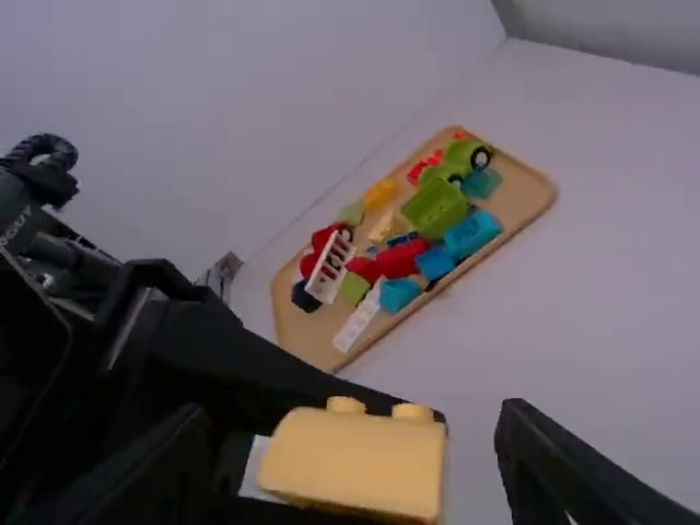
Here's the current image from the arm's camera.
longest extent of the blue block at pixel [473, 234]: 5.9 cm
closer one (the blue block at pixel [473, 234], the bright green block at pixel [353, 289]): The blue block
